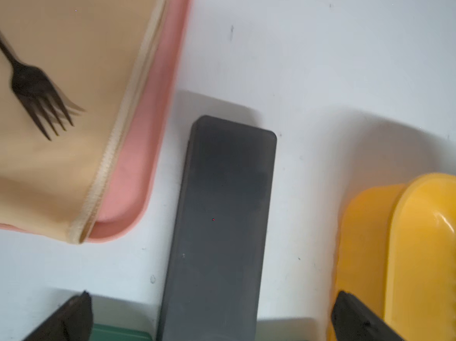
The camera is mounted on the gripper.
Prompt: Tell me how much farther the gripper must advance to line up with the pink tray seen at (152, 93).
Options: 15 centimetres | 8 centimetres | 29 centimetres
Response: 15 centimetres

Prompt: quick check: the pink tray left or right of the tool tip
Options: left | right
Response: left

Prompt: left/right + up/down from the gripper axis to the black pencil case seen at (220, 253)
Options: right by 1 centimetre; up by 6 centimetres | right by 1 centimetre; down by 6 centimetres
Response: right by 1 centimetre; down by 6 centimetres

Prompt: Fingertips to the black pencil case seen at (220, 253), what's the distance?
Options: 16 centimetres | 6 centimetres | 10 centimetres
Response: 10 centimetres

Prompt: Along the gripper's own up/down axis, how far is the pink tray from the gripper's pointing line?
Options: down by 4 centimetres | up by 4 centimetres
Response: up by 4 centimetres

